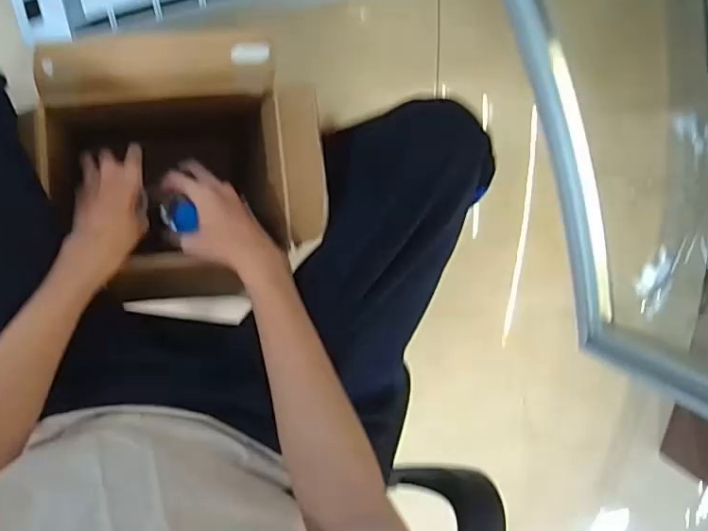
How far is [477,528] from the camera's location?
0.568 metres

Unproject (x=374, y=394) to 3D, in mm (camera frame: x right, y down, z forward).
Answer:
(25, 127, 575)

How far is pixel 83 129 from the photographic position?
0.749m

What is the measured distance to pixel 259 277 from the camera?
0.525 meters

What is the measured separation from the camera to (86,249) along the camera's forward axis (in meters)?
0.460

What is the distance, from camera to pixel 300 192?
57.4 cm

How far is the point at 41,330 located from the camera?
0.405 meters

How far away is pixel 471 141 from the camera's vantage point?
0.551 meters

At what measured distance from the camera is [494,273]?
1110mm

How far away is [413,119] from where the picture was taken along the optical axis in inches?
21.79
